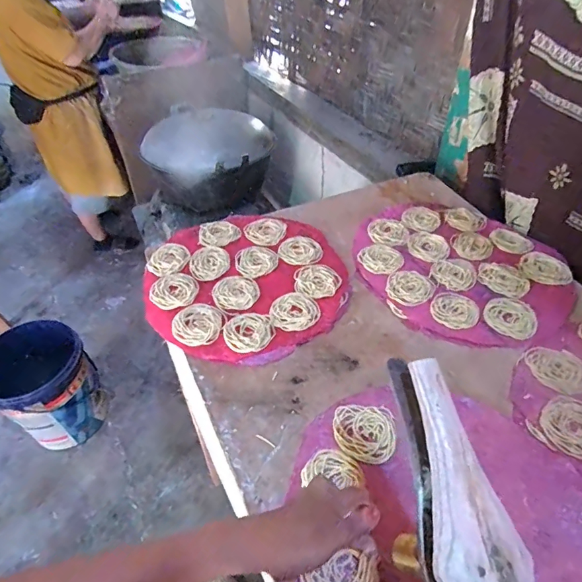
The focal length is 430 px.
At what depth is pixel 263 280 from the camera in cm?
72.4

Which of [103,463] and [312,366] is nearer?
[312,366]

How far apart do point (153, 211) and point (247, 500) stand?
139.4cm

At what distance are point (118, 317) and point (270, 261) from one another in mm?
1442

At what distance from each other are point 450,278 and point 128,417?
4.370 feet

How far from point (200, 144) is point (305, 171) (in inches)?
17.51

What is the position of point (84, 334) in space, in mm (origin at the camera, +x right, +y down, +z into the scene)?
(-921, 193, 1919)

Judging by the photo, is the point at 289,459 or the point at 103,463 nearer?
the point at 289,459

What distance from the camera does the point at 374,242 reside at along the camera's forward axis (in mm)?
796

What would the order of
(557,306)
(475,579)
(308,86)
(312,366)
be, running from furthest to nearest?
(308,86) > (557,306) > (312,366) > (475,579)

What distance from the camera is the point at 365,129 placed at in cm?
139.0

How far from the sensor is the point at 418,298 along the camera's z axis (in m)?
0.698

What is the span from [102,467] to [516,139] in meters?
1.546

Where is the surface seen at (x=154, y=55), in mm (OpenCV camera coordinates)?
(-641, -1103, 2021)

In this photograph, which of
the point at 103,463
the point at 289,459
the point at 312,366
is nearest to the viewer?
the point at 289,459

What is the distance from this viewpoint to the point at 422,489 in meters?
0.334

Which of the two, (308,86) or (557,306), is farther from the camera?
(308,86)

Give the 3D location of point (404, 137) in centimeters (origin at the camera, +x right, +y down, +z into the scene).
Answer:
(34.0, -45.9, 129.1)

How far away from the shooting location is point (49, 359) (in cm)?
133.1

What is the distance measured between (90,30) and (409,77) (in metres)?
1.326

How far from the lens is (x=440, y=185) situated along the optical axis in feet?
3.155

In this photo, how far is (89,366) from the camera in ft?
4.678

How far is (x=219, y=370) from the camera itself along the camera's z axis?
2.005 ft
